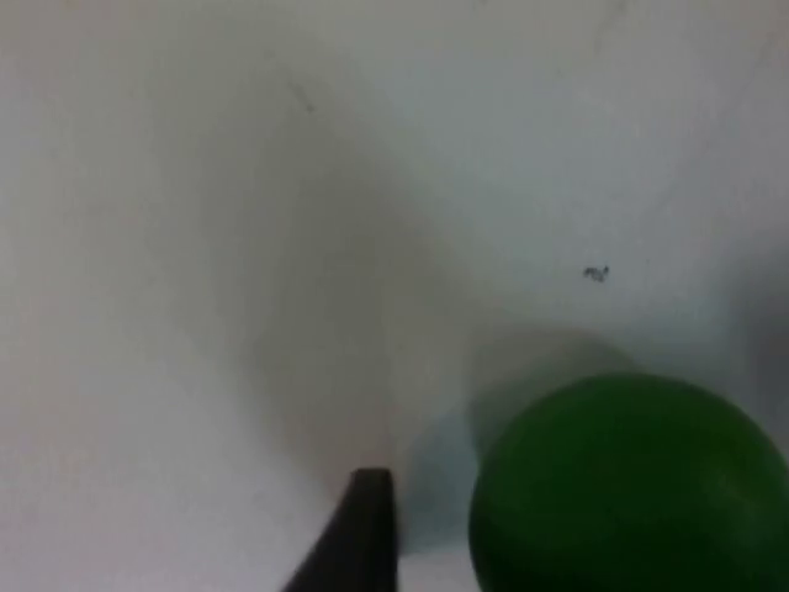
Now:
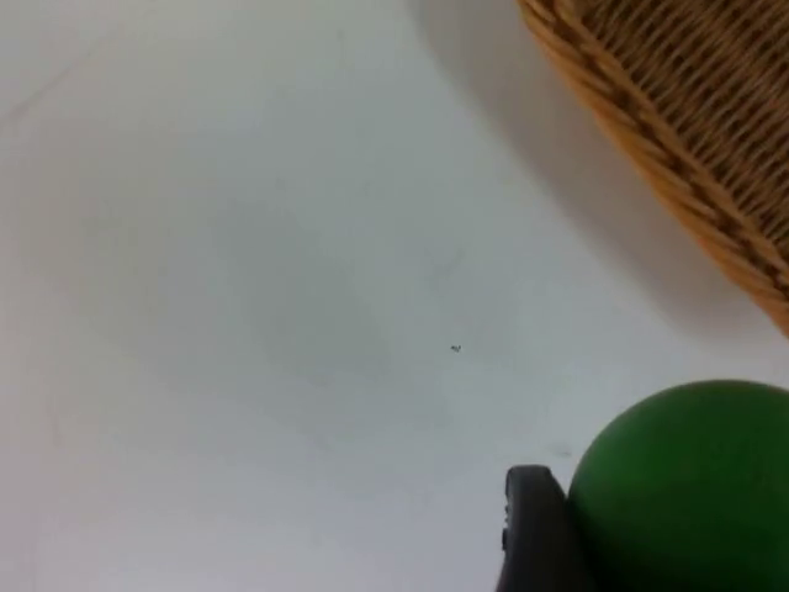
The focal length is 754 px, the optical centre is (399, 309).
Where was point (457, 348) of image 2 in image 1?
[606, 284]
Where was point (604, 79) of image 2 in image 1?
out of view
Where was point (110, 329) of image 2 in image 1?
out of view
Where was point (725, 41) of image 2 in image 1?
out of view
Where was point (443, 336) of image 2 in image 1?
[570, 255]
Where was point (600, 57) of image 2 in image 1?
out of view
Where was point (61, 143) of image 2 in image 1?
out of view
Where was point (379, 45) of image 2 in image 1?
out of view
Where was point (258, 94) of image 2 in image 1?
out of view
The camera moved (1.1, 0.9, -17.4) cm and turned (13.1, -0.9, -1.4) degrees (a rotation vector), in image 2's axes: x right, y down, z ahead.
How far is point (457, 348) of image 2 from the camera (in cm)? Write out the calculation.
Match in image 1: (606, 284)
Lens distortion: small
With the camera's turn undone = (606, 284) rotated by (-13.1, 0.9, 1.4) degrees = (621, 464)
Disparity in x = 621 − 457 = 164 px
Pixels from centre = 621 − 399 = 222 px
Depth = (focal length × move right − pixels from centre × move ahead) ÷ disparity = (754 × 1.1 − 222 × (-17.4)) ÷ 164 = (829.4 − (-3862.8)) ÷ 164 = 4692.2 ÷ 164 = 28.6 cm
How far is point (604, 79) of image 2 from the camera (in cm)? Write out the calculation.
Match in image 1: out of view, so can't triangulate
Estimated depth ≈ 24.2 cm
